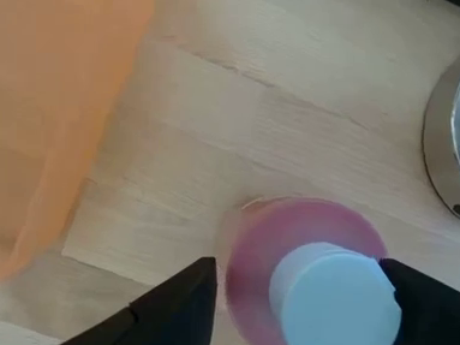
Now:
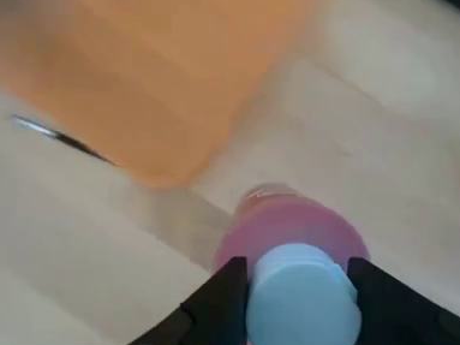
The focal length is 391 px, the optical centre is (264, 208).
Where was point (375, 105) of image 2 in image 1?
[280, 93]
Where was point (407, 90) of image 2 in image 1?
[317, 68]
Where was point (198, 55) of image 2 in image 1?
[26, 63]
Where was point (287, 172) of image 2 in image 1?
[185, 201]
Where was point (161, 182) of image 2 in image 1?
[12, 250]
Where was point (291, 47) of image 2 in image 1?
[155, 33]
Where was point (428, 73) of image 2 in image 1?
[337, 42]
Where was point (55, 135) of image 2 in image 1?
out of view
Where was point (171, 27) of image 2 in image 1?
out of view
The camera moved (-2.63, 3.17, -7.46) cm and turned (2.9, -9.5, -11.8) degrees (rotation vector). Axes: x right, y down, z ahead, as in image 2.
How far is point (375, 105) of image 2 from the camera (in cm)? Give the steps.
Match in image 1: (280, 93)
Lens distortion: small
Without the rotation = (280, 93) rotated by (-2.9, 9.5, 11.8) degrees = (367, 124)
Disparity in y = 124 - 105 = 19 px
Pixels from centre = 124 - 208 = -84 px
Depth = (focal length * move down - pixels from centre * move ahead) / disparity = (391 * 3.17 - (-84) * (-7.46)) / 19 = (1239.47 - 626.64) / 19 = 612.83 / 19 = 32.3 cm
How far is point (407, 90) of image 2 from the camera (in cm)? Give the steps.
Match in image 1: (317, 68)
Lens distortion: small
Without the rotation = (317, 68) rotated by (-2.9, 9.5, 11.8) degrees = (410, 105)
Disparity in y = 105 - 90 = 15 px
Pixels from centre = 105 - 208 = -103 px
Depth = (focal length * move down - pixels from centre * move ahead) / disparity = (391 * 3.17 - (-103) * (-7.46)) / 15 = (1239.47 - 768.38) / 15 = 471.09 / 15 = 31.4 cm
